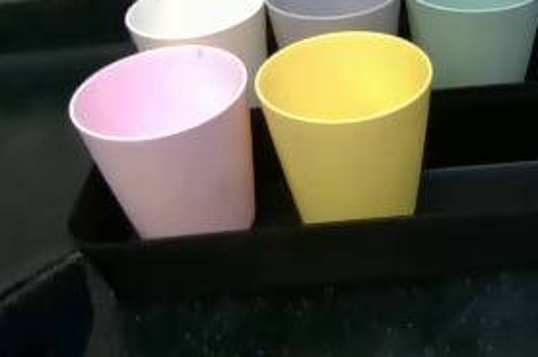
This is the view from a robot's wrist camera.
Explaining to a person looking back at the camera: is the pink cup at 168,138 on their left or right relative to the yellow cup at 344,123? Right
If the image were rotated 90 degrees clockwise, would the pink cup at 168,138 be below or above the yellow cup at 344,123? Above
